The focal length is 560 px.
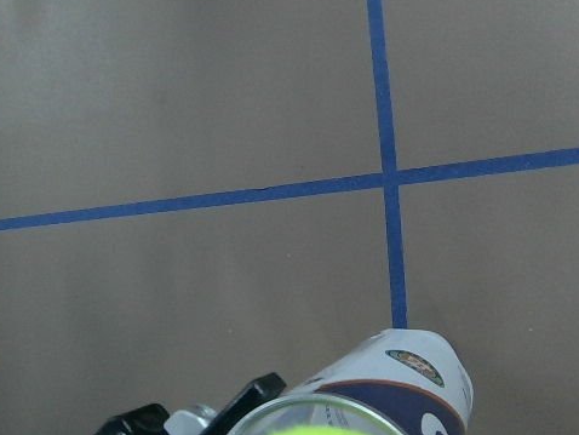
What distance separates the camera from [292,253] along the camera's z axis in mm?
402

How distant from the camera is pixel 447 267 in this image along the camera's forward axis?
14.30 inches

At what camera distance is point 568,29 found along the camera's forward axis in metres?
0.351

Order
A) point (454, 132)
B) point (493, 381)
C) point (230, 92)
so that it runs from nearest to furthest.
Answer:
point (493, 381) → point (454, 132) → point (230, 92)

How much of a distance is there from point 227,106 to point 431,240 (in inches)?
7.26

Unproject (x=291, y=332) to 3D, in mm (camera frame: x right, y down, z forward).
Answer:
(1, 82, 397)

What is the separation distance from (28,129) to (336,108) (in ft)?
0.946

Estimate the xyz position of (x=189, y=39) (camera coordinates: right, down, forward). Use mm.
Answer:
(-80, -141, 449)

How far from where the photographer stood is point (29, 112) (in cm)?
50.5

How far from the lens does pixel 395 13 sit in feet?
1.282

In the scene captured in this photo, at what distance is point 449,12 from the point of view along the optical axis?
37.7 centimetres

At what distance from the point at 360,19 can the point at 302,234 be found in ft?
0.511

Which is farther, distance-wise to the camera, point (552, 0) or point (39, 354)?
point (39, 354)

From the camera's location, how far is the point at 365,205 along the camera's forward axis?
15.20 inches

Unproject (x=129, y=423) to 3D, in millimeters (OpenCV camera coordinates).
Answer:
(-58, 74, 197)

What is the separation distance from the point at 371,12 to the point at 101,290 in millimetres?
301

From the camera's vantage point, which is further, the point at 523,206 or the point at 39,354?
the point at 39,354

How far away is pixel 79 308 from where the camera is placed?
0.467 metres

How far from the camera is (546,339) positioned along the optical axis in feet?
1.111

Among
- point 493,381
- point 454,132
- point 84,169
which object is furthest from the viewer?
point 84,169

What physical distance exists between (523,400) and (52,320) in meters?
0.374

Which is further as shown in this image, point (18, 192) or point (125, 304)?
point (18, 192)

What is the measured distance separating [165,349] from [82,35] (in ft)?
0.920
